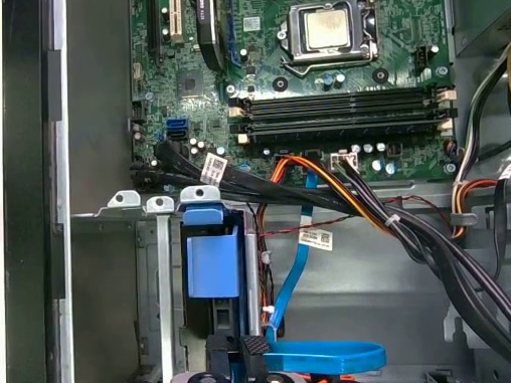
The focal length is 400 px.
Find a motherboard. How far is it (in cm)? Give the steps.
Location: (270, 57)
Edges: (132, 68), (452, 68)
Span in pixels = 452 - 132 = 320 px
Actual span ≈ 24.8 cm
Distance from the camera = focal length * actual span / span in pixels = 400 * 24.8 / 320 = 31.0 cm
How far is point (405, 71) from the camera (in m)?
0.300
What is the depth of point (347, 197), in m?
0.249
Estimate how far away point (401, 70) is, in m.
0.300
